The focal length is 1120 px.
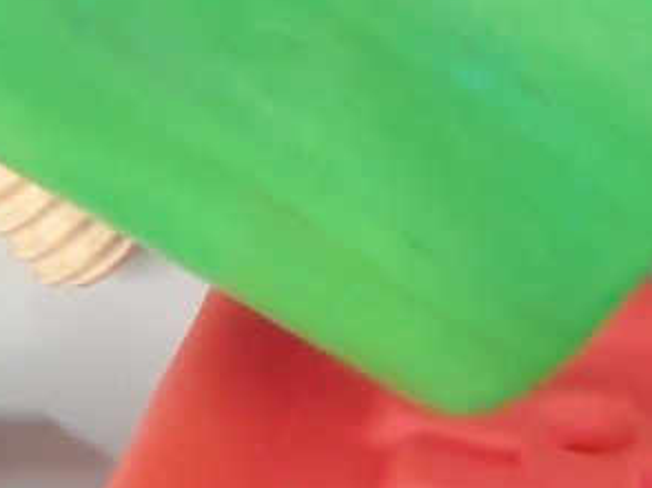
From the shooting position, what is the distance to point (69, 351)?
0.11 metres

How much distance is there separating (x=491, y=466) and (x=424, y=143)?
0.082ft

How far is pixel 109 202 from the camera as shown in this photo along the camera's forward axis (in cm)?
6.8

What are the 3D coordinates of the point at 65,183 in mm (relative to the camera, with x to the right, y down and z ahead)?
(-15, -4, 68)

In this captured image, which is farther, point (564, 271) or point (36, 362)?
point (36, 362)

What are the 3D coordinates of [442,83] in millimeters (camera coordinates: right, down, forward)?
(6, -8, 58)

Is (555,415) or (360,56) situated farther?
(555,415)

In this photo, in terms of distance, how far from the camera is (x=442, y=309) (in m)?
0.06

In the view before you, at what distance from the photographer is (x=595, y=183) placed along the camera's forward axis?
0.06 m

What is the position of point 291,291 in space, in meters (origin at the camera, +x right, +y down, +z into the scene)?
(-0.002, 0.003, 0.068)

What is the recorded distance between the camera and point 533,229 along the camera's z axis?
0.06 meters

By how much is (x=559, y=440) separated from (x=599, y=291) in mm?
21

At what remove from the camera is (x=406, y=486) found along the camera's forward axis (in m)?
0.07

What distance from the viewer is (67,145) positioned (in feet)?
0.21

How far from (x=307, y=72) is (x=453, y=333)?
0.02 m

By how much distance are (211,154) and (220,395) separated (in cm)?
2.3

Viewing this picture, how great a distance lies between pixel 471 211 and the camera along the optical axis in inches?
2.38

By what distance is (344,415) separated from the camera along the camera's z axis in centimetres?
7.9

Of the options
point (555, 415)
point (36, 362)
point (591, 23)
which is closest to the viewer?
point (591, 23)

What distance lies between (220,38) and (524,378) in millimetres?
26

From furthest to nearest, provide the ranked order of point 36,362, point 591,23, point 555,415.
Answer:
point 36,362, point 555,415, point 591,23
